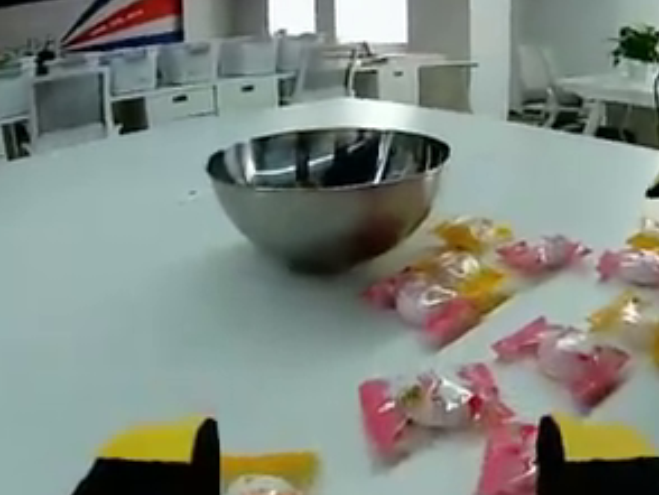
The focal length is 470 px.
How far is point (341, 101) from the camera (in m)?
1.34
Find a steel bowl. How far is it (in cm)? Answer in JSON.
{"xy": [321, 198], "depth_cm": 29.5}
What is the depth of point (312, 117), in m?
1.10
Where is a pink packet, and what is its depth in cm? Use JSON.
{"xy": [644, 267], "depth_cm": 33.3}
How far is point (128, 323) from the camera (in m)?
0.29
